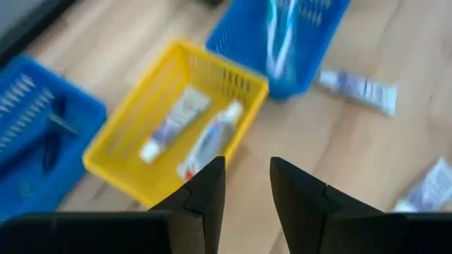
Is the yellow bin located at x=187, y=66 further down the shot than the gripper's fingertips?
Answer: No
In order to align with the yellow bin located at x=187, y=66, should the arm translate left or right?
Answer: Left
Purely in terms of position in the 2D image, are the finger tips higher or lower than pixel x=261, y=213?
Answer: Higher
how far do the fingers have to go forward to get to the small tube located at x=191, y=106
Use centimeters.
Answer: 16.1cm
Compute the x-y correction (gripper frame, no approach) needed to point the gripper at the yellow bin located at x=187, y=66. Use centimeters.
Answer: Left 5.5cm / up 3.4cm
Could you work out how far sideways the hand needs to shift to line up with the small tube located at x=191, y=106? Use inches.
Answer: Left 2.1in
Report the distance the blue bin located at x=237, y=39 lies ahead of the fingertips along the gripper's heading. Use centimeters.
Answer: 21.8cm
